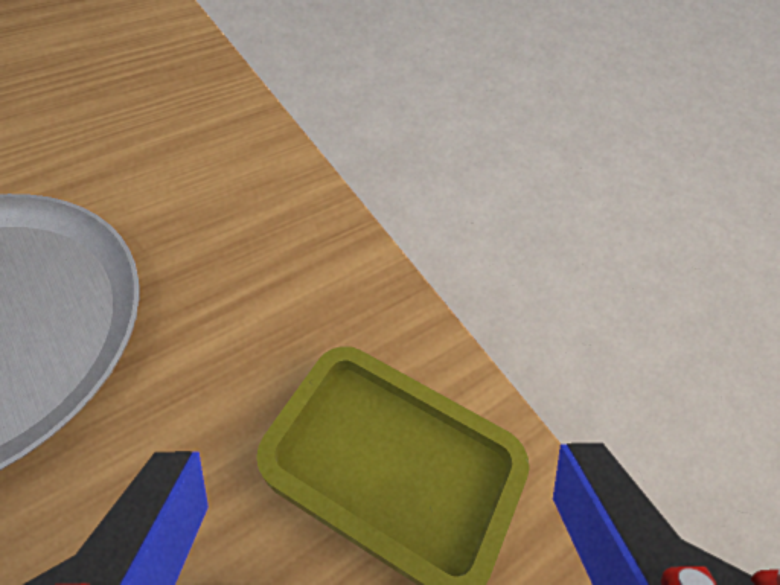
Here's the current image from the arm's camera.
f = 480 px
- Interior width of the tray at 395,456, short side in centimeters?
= 5.2
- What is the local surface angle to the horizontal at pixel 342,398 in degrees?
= 0
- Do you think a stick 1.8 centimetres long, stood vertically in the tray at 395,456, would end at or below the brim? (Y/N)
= N
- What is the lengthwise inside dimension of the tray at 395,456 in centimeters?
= 8.4
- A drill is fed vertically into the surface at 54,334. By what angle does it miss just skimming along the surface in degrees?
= 90
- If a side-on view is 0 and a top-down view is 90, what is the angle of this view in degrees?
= 57
